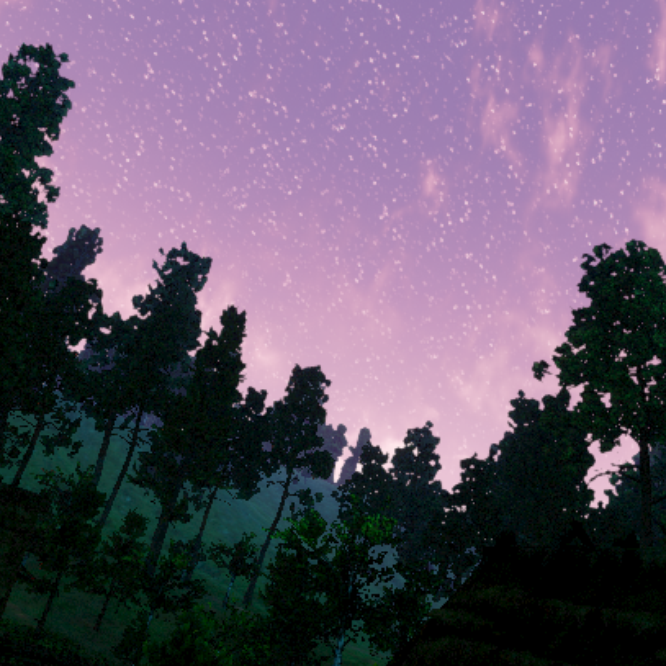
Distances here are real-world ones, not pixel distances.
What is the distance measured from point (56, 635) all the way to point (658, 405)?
55611 mm

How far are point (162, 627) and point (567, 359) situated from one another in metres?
49.3

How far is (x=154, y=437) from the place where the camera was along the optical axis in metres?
56.7

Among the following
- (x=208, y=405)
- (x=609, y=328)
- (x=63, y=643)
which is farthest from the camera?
(x=609, y=328)

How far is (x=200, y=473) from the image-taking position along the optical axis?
53.5 metres

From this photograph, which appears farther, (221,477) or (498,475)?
(498,475)

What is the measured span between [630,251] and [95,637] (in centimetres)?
6837

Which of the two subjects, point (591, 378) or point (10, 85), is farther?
point (10, 85)

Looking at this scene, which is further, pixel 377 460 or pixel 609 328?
pixel 377 460

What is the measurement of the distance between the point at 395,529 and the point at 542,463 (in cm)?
2187

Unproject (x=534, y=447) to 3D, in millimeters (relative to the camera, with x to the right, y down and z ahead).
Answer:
(23940, 14145, 65784)

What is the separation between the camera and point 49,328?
1980 inches

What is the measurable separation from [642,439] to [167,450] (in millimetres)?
52066

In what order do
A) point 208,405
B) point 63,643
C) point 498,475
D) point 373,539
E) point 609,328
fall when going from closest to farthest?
point 63,643 → point 373,539 → point 208,405 → point 609,328 → point 498,475

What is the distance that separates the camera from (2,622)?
28.8 m

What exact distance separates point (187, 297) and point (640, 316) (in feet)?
178

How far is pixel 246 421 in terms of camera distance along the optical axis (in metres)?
62.9

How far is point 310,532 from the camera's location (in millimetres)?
44575

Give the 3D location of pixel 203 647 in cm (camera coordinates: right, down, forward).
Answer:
(-102, 246, 389)

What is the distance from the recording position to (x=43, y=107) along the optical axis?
215 ft

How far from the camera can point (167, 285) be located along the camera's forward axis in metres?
69.2

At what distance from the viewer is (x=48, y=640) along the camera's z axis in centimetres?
2762

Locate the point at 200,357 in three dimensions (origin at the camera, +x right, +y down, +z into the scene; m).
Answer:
(-16.36, 3.15, 62.16)
